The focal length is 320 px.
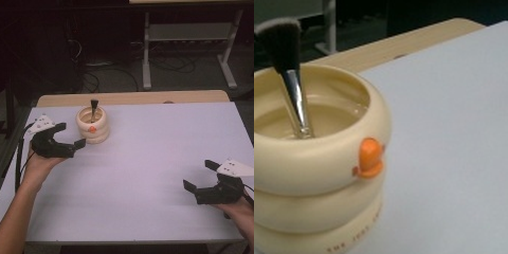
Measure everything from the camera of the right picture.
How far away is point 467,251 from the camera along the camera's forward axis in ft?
0.73

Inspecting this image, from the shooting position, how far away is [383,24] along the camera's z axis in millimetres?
2490

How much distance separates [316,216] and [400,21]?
1.55 m

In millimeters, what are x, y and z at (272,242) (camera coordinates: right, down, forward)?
(-67, 71, 193)

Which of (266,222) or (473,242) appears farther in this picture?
(473,242)

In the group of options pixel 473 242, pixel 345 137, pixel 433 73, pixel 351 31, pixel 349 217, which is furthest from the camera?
pixel 351 31

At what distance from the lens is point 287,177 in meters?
0.16

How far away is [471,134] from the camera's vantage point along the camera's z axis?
1.097 feet

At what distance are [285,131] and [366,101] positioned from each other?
7.2 centimetres

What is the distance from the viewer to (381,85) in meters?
0.40

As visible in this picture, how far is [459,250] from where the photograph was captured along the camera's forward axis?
225 millimetres

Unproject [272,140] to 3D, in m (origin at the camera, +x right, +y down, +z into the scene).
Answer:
(-0.053, 0.007, 0.156)

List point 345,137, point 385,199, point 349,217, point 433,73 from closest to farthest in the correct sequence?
point 345,137 < point 349,217 < point 385,199 < point 433,73

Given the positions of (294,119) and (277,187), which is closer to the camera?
(277,187)

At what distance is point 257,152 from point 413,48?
433mm

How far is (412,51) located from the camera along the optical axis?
0.54m

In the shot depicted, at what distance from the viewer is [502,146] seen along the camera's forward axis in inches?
12.68

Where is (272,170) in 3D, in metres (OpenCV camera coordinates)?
(-0.053, 0.021, 0.156)

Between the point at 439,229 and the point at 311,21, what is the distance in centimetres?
220.6

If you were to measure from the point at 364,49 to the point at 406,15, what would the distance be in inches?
43.43

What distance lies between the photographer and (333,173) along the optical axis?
0.16m

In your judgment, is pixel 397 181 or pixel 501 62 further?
pixel 501 62

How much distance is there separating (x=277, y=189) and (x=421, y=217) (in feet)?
0.41
